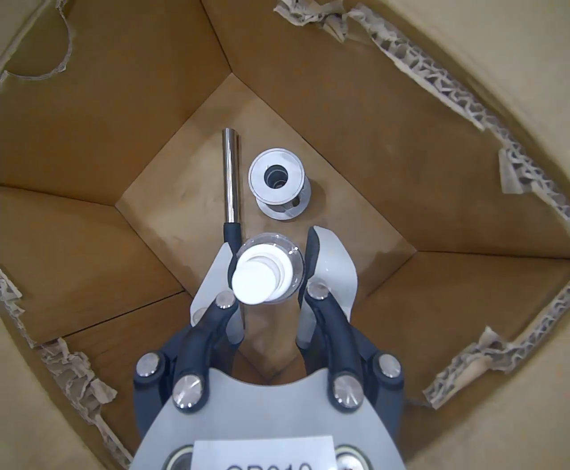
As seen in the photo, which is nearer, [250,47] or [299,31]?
[299,31]

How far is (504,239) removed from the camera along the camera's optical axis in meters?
0.103

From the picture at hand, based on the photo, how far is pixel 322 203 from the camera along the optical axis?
23.4 centimetres

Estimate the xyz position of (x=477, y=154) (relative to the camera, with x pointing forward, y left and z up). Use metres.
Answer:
(0.081, -0.080, 0.033)

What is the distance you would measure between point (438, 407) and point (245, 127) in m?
0.273

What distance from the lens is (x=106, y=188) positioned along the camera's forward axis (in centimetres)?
24.2

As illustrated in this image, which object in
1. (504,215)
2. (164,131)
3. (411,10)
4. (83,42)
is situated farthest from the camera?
(164,131)

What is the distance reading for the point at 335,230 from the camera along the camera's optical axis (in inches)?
9.14

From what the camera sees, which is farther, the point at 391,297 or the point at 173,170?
the point at 173,170

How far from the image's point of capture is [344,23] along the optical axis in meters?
0.084

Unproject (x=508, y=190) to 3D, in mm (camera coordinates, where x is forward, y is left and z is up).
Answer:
(78, -91, 18)

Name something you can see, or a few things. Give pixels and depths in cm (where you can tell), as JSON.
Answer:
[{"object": "metal rod", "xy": [231, 174], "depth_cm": 23.8}, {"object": "small clear bottle", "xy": [262, 275]}, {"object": "metal spool", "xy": [277, 183], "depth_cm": 19.0}]

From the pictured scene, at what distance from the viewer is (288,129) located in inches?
9.38

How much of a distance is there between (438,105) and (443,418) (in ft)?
0.410

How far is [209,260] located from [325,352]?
203 millimetres

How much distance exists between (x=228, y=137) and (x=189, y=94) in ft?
0.212

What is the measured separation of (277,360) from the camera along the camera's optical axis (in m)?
0.240

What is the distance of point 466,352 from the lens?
85mm
